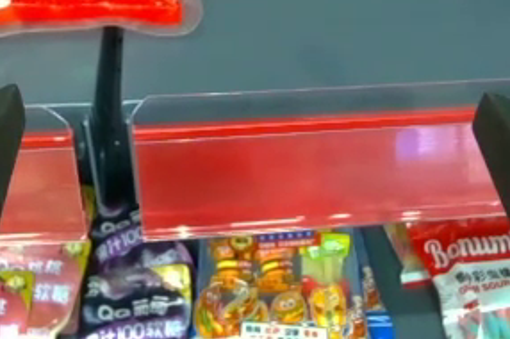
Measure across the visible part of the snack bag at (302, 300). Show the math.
True span ≈ 15.7 cm
Edges: (198, 295), (362, 304)
Span in the image = √((362 - 198)² + (304 - 295)²) = 164 px
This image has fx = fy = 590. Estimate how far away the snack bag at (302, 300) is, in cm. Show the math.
Distance from the camera = focal length · true span / span in the image = 590 · 15.7 / 164 = 56.5 cm
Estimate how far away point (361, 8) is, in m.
0.235
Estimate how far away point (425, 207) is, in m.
0.213
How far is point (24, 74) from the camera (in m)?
0.213
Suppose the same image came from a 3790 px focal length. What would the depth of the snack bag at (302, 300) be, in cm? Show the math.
Distance from the camera = focal length · true span / span in the image = 3790 · 15.7 / 164 = 362.8 cm
